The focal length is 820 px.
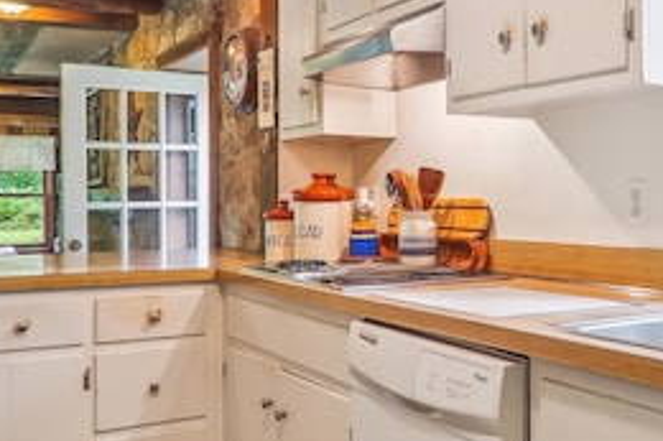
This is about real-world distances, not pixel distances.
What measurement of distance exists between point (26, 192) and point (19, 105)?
3.03ft

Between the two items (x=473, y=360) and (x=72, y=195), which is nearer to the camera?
(x=473, y=360)

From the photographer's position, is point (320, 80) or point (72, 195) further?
point (72, 195)

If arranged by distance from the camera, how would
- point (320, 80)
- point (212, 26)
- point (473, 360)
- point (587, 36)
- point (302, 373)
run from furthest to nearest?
point (212, 26)
point (320, 80)
point (302, 373)
point (587, 36)
point (473, 360)

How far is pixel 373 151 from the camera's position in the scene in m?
3.16

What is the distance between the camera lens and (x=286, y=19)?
3077 mm

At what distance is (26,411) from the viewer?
2.53 meters

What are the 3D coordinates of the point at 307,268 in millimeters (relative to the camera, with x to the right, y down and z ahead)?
(-61, 142, 2460)

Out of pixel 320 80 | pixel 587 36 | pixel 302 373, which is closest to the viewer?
pixel 587 36

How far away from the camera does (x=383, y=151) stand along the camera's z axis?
10.1 feet

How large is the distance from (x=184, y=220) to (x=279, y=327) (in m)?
2.48

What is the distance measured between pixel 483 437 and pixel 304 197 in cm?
156

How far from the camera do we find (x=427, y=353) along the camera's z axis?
154 centimetres

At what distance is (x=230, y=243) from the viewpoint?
3786 millimetres

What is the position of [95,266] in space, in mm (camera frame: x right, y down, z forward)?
(-752, 148, 2792)

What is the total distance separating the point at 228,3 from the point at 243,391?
1865 millimetres

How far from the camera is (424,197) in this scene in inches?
106

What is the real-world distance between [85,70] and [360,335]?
3.14 meters

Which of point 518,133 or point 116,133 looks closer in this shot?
point 518,133

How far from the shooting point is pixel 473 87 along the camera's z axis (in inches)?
79.9

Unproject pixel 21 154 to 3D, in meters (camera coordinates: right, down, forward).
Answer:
(-2.70, -0.59, 7.68)

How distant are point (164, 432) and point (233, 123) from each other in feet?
4.93

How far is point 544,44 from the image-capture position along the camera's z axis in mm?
1789
